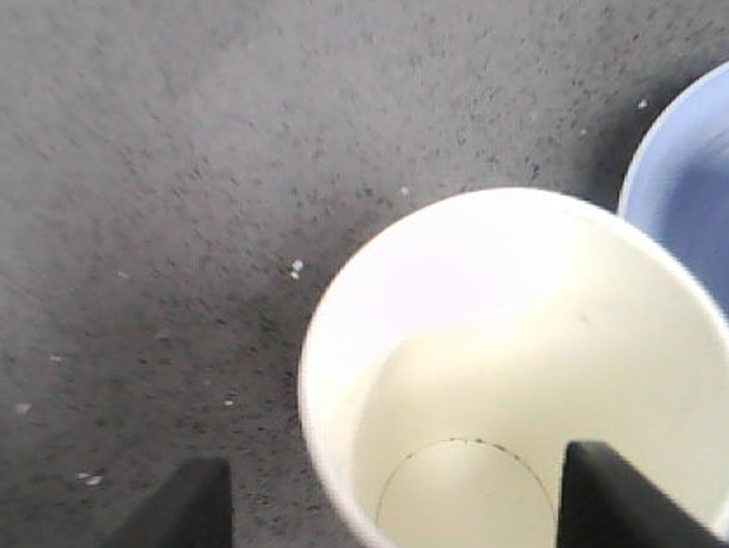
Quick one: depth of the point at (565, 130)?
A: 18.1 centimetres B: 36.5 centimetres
B
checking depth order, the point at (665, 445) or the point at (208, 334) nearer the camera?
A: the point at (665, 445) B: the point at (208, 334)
A
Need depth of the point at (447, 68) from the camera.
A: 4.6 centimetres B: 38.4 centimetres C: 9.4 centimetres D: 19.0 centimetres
B
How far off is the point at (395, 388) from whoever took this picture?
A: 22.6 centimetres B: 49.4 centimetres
A
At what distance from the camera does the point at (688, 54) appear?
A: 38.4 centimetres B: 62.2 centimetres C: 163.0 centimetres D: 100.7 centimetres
A
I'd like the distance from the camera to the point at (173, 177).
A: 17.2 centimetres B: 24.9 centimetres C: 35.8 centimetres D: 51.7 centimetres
C
